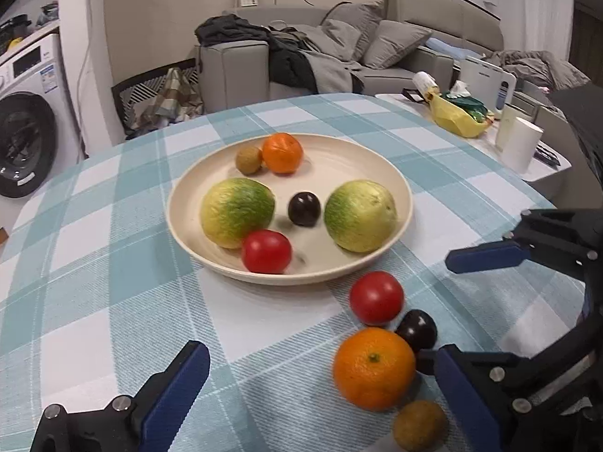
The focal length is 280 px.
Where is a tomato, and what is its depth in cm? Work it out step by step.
Location: (375, 297)
Edges: (355, 315), (397, 281)
Apparent span = √((397 - 355)² + (315 - 281)²) = 54 px
True span ≈ 3.1 cm
Distance from the camera = focal length × true span / apparent span = 280 × 3.1 / 54 = 16.1 cm
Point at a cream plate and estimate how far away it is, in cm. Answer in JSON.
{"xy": [388, 169], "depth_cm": 24.3}
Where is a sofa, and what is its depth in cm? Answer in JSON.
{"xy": [386, 80], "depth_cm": 117.2}
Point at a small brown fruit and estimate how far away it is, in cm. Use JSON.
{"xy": [419, 426], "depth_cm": 10.7}
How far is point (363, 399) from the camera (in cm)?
11.4
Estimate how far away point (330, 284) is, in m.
0.186
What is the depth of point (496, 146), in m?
0.613
